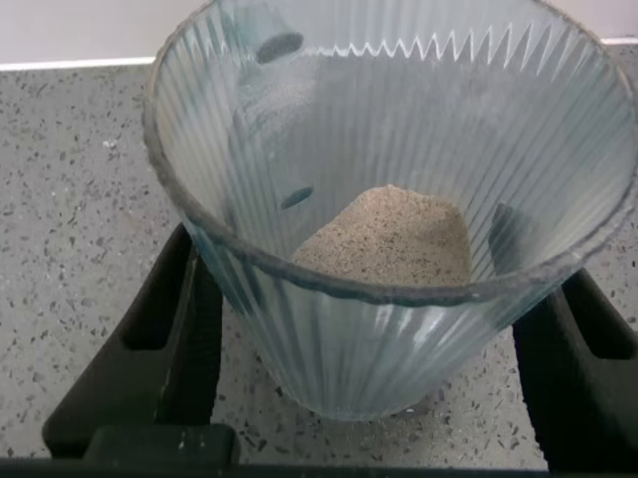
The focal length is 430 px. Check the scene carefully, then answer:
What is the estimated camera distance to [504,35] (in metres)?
0.106

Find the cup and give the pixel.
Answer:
[359, 347]

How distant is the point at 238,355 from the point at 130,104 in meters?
0.153

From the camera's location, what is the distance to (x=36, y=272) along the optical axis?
188 millimetres

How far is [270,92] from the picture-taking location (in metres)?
0.120

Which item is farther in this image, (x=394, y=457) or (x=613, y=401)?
(x=394, y=457)

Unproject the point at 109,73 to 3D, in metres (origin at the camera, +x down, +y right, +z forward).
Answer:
(-0.095, -0.120, 0.245)

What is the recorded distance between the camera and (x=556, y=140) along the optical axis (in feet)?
0.329

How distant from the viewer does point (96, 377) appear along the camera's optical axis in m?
0.072

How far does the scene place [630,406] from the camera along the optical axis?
2.64 inches

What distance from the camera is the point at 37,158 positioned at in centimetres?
21.7

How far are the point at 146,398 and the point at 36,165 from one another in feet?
0.642

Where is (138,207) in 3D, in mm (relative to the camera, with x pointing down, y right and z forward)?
(-15, -85, 204)

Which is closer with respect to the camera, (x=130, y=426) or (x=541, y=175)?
(x=130, y=426)

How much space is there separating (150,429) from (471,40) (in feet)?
0.373

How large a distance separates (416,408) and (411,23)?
5.22 inches

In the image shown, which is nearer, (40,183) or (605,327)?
(605,327)

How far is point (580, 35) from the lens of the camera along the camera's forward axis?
0.092 meters
